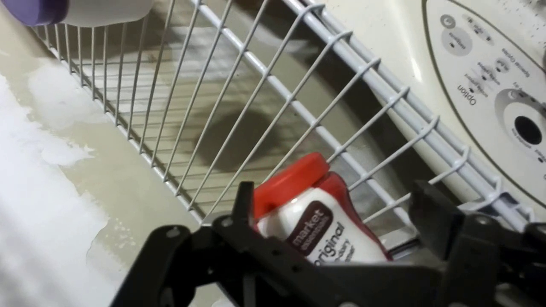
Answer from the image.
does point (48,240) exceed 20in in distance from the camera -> Nope
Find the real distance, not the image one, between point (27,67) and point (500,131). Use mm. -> Looks like 593mm.
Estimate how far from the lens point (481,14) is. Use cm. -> 35cm from the camera.
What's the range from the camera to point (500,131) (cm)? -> Depth: 31cm.
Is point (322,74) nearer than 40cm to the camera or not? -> Nope
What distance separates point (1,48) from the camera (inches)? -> Looks like 17in.
